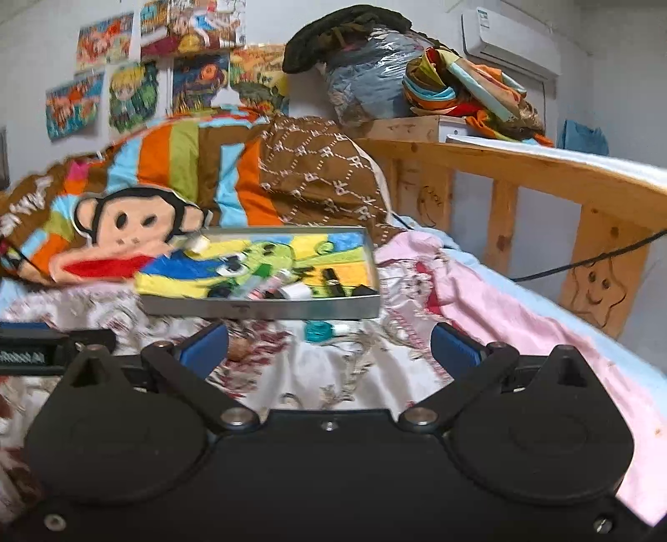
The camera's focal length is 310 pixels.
- Tell me how far it is between the spot at (410, 352) and the spot at (412, 361). (Unit: millimetres)
- 14mm
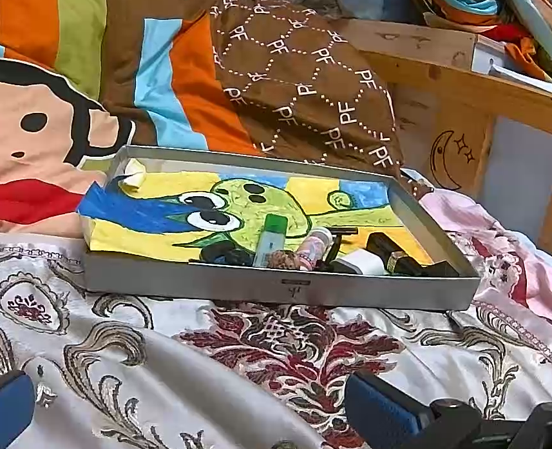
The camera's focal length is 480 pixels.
- Tell me how far it is between the spot at (187, 212) and the spot at (67, 182). (Unit: millimetres)
- 135mm
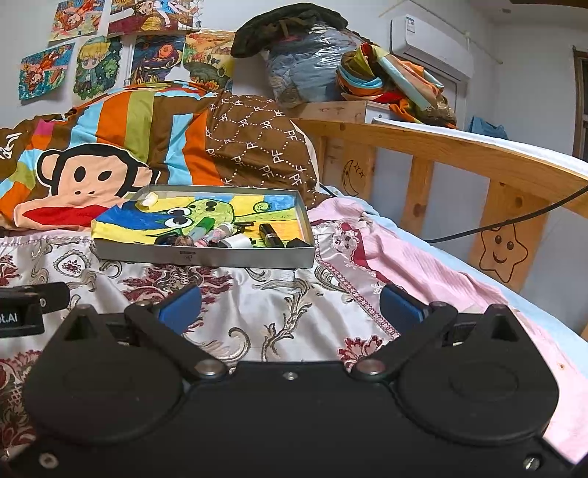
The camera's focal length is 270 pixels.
- Tell me how far it is between the spot at (216, 248) and the spot at (213, 121). (Unit: millimetres)
- 503mm
